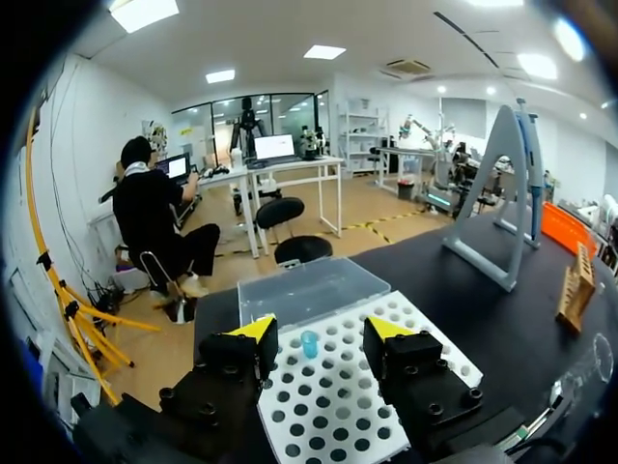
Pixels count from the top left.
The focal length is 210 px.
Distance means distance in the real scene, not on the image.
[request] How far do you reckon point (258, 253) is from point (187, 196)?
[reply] About 89.4 centimetres
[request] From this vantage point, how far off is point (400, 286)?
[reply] About 25.8 centimetres
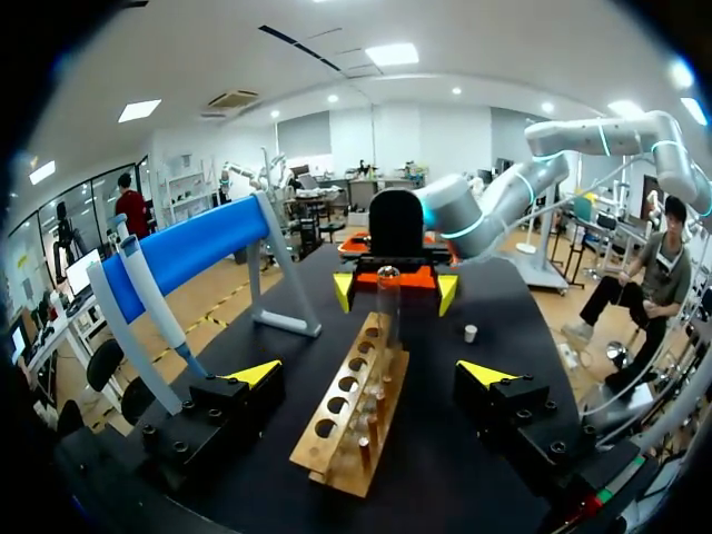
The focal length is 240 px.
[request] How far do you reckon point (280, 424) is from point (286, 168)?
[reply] About 344.5 centimetres
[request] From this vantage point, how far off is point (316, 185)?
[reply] About 267.6 centimetres
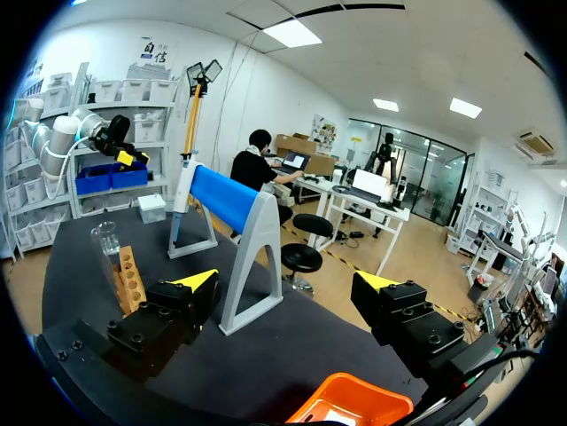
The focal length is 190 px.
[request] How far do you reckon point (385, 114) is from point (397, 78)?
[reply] About 260.9 centimetres
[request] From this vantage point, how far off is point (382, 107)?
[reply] About 406.2 centimetres
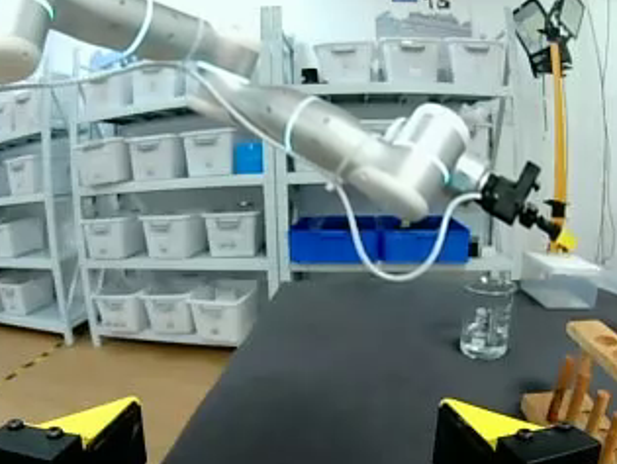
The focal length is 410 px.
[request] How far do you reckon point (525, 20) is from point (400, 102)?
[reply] About 86.1 centimetres
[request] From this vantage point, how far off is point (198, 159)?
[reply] About 202.2 centimetres
